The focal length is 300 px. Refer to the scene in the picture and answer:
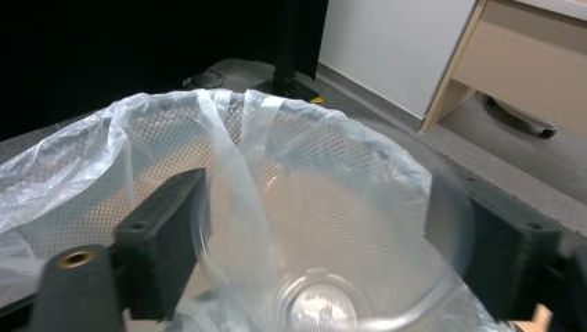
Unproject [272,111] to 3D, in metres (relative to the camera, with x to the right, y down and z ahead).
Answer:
(-0.014, -0.036, 0.202)

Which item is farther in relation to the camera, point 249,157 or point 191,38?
point 191,38

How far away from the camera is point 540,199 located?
51.03 inches

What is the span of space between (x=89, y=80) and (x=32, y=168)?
4.690 feet

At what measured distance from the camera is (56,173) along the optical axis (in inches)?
6.88

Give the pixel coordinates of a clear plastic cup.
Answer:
(326,263)

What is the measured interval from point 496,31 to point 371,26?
22.22 inches

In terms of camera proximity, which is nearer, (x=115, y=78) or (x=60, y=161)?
(x=60, y=161)

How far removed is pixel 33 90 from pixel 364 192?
153.0 centimetres

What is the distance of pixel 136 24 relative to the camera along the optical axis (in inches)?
51.41

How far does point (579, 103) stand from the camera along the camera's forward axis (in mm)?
1066

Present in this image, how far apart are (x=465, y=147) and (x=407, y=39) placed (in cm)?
61.1

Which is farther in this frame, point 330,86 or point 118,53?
point 330,86

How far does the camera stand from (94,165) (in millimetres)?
185

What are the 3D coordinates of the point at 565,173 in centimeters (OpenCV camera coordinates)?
(129.2, 3.8, 141.6)

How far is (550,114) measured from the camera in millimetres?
1145

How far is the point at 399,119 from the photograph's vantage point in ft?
5.425

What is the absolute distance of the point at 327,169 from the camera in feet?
0.694
